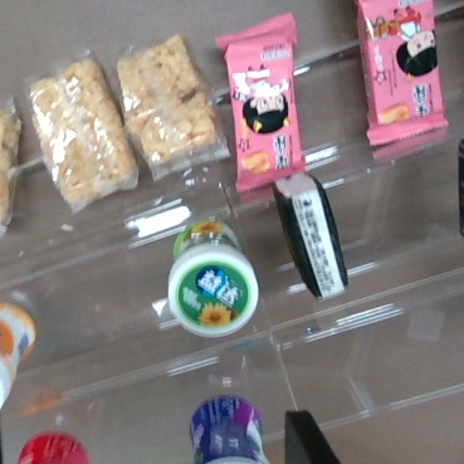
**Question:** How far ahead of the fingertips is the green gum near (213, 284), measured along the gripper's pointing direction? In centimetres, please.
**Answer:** Roughly 14.1 centimetres.

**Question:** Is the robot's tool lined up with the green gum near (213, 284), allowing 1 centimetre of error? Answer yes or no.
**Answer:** no

